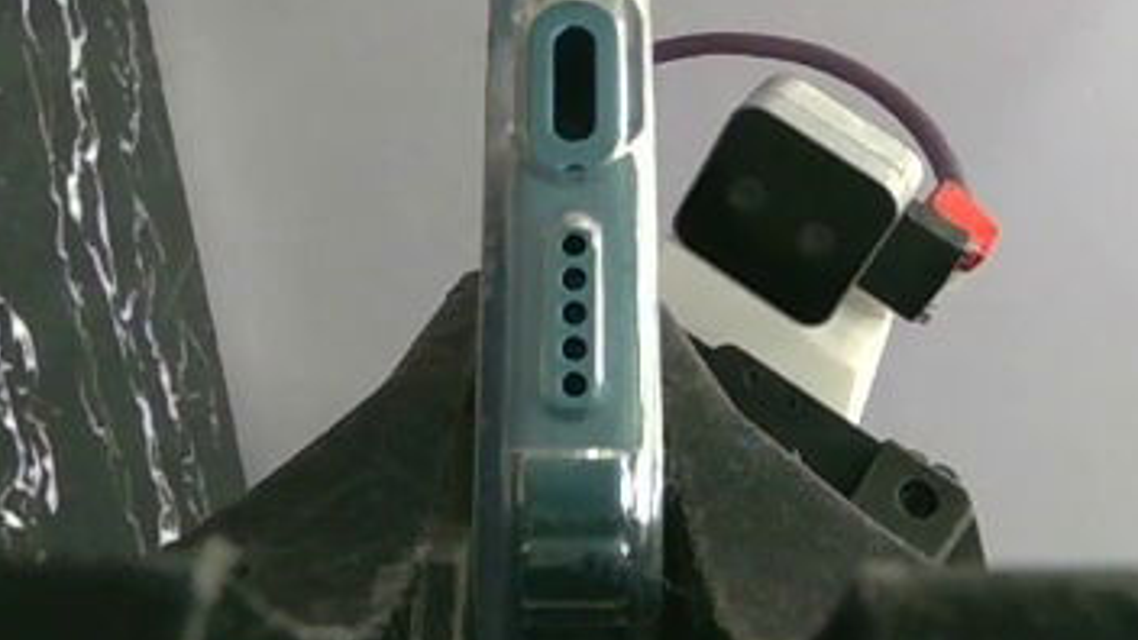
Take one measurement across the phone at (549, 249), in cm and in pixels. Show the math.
Actual span ≈ 1.2 cm
Endpoints: (484, 248), (659, 253)
Span in the image = √((659 − 484)² + (253 − 248)²) = 175 px
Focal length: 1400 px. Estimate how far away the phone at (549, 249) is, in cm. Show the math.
Distance from the camera = focal length × actual span / span in the image = 1400 × 1.2 / 175 = 9.6 cm
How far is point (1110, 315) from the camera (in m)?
0.772
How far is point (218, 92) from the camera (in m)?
0.786
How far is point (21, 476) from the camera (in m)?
0.517
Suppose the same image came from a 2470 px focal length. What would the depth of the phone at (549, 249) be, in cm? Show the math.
Distance from the camera = focal length × actual span / span in the image = 2470 × 1.2 / 175 = 16.9 cm
